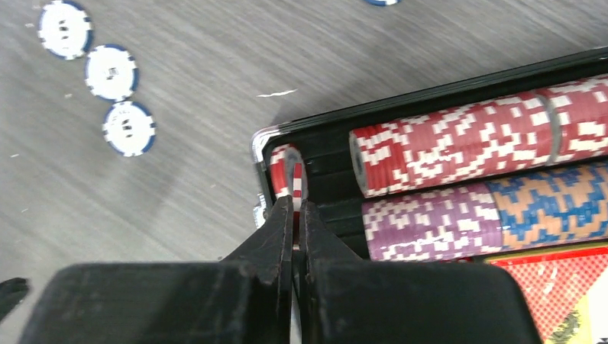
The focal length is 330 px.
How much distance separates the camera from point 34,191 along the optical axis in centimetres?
26.5

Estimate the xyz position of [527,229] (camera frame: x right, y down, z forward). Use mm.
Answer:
(111, 29, 163)

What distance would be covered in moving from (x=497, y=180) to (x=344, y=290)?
0.579 ft

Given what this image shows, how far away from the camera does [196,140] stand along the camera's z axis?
23.4cm

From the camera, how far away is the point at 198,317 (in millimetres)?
31

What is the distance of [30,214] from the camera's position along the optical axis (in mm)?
271

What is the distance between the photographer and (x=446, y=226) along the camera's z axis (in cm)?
17.0

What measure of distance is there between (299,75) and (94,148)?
16.6cm

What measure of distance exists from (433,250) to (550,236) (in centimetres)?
5.7

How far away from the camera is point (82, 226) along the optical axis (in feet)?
0.867

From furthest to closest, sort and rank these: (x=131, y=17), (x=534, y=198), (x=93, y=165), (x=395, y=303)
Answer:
1. (x=93, y=165)
2. (x=131, y=17)
3. (x=534, y=198)
4. (x=395, y=303)

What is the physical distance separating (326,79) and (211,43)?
0.081 metres

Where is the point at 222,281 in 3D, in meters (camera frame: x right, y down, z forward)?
(-0.008, 0.011, 0.033)

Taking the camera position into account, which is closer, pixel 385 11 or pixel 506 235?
pixel 506 235

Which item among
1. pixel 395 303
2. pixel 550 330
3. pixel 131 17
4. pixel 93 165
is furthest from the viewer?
pixel 93 165

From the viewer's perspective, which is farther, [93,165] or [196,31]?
[93,165]

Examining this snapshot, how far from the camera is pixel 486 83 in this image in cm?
16.6

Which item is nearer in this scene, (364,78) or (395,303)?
(395,303)

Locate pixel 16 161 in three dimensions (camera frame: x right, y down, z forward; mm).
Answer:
(-231, -9, 262)

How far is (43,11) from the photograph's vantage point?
23.2cm

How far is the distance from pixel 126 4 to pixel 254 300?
250 millimetres

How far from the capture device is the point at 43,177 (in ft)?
0.856

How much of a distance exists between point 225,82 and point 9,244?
241 mm
